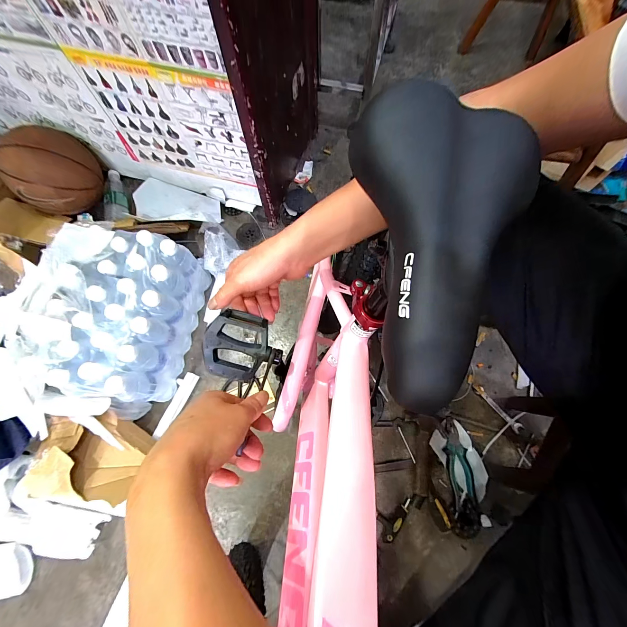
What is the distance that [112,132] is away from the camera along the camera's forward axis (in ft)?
2.459

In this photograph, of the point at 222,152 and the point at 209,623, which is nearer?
the point at 209,623

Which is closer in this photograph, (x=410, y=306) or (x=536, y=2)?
(x=410, y=306)

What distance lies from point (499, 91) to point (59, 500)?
0.997m

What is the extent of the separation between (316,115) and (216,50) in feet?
1.884

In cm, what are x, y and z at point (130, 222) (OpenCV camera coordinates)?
(-54.6, -27.3, 82.4)

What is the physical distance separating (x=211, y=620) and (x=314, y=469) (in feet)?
0.653

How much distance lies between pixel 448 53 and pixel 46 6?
165.0 cm

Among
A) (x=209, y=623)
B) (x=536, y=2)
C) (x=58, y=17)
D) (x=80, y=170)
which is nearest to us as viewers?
(x=209, y=623)

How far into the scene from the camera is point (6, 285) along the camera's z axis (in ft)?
2.155

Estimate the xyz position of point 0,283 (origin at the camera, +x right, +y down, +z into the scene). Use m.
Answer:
(-0.738, -0.071, 0.651)

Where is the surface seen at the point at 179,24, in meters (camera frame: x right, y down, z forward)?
(-0.227, -0.491, 0.469)

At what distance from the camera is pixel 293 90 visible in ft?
2.515

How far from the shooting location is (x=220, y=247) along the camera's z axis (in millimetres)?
743

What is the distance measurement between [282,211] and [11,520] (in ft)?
3.319

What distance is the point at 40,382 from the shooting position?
1.777ft

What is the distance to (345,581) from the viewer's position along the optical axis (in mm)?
189

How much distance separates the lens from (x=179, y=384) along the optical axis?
0.726 meters

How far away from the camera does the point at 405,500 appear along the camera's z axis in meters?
0.642

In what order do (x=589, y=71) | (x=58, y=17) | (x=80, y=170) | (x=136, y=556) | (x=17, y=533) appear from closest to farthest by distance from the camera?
(x=136, y=556) → (x=589, y=71) → (x=58, y=17) → (x=17, y=533) → (x=80, y=170)

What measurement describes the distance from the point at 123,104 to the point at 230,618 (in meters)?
0.919

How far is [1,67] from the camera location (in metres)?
0.642
